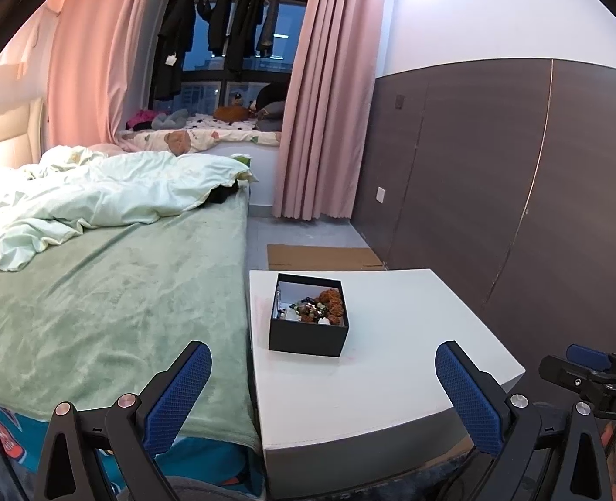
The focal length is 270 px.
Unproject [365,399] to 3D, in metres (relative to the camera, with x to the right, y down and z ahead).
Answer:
(0.071, 0.185, 0.292)

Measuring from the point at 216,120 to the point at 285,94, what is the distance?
706mm

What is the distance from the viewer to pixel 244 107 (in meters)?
2.27

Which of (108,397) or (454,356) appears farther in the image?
(108,397)

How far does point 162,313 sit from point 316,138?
1.57 meters

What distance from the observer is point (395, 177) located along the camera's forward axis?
1452 millimetres

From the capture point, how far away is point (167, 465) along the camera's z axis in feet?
0.62

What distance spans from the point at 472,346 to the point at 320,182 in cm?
159.7

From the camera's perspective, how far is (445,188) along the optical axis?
1.03 meters

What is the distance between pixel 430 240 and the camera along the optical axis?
1137 millimetres

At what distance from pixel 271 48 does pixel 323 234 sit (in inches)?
66.61

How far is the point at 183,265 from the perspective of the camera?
519 mm

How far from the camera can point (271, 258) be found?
1.49 meters

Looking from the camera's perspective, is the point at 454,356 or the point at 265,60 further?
the point at 265,60

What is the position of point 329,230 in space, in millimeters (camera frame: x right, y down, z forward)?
(155, -148, 1958)

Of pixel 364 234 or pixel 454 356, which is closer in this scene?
pixel 454 356

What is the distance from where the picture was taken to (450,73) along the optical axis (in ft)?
2.97

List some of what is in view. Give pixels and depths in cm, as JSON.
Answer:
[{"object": "green blanket", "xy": [101, 301], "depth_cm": 36.6}, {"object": "crumpled pale duvet", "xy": [101, 196], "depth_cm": 61.2}, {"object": "low white table", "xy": [389, 379], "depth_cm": 32.5}, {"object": "black open box", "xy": [308, 326], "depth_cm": 33.3}, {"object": "dark panelled wall", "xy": [516, 188], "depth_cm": 66.3}]
